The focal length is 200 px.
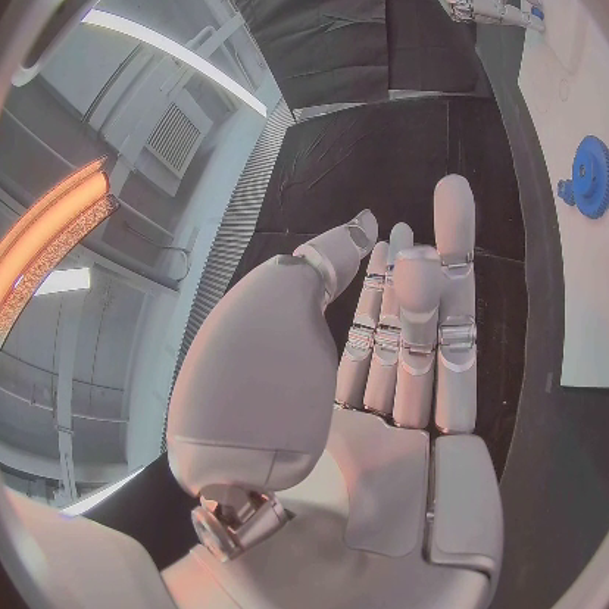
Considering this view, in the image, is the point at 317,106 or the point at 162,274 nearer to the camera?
the point at 317,106

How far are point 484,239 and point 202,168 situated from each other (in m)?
2.27

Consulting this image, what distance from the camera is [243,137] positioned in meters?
1.69

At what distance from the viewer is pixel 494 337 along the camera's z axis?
1.812 feet

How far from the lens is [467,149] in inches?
24.97

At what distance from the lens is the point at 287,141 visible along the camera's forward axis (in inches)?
48.15

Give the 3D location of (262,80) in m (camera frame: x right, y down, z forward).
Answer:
(-0.600, -2.262, 1.880)

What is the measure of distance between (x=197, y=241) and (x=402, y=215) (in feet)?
5.44

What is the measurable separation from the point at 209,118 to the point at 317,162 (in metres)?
1.60

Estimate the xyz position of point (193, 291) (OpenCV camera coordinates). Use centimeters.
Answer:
(-93.2, -7.6, 153.3)

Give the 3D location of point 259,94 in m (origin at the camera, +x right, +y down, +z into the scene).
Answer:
(-0.590, -1.983, 1.836)

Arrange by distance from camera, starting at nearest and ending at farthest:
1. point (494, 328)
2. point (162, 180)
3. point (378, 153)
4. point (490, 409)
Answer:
1. point (490, 409)
2. point (494, 328)
3. point (378, 153)
4. point (162, 180)

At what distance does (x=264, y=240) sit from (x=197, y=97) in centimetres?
177.9

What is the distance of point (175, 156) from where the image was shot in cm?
149.9

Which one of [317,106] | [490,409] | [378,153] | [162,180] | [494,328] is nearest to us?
[490,409]

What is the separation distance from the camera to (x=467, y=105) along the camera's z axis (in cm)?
63.7

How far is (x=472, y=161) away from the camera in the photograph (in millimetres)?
618

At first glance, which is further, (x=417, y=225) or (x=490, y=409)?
(x=417, y=225)

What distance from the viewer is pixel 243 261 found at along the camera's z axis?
4.185 ft

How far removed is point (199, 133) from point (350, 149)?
1.67 meters

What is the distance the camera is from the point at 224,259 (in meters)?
1.46

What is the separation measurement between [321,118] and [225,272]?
43.59 inches

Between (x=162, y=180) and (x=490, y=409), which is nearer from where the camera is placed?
(x=490, y=409)
